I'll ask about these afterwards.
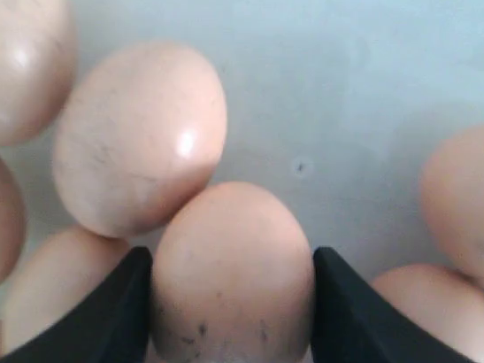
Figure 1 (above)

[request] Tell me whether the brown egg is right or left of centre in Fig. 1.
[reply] left
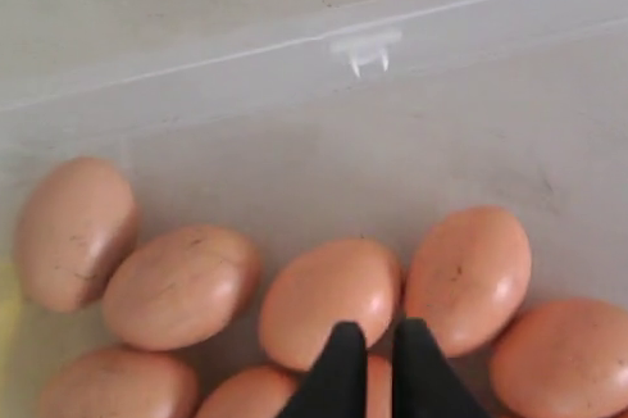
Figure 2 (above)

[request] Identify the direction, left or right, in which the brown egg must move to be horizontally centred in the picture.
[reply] right
